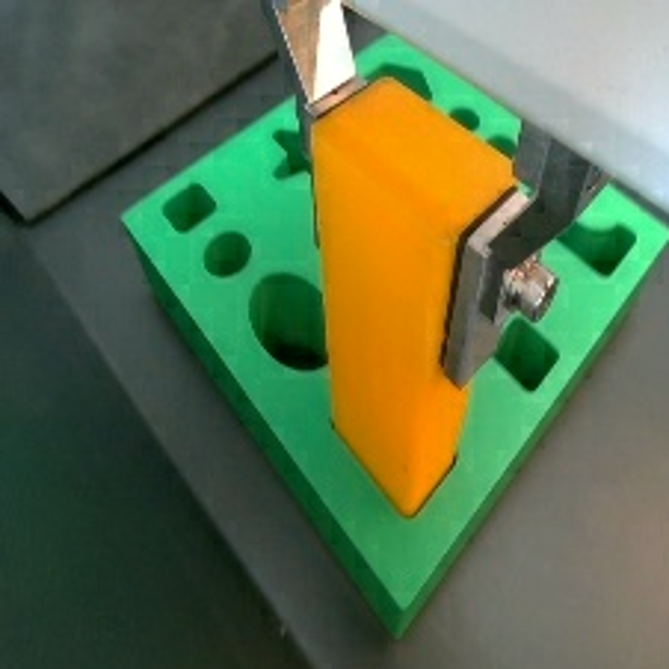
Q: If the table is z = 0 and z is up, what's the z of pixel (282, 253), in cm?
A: about 4.9 cm
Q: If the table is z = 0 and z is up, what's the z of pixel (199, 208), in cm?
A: about 3.4 cm
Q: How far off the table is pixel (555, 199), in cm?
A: about 17.5 cm
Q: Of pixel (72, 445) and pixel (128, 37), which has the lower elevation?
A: pixel (72, 445)
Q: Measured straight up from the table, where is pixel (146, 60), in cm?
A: about 3.4 cm
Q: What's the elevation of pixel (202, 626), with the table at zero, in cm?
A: about 0.0 cm
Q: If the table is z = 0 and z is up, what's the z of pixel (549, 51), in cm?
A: about 20.0 cm
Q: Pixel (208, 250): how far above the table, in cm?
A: about 4.7 cm
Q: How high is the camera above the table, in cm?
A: about 23.7 cm
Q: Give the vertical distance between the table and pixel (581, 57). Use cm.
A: about 20.1 cm
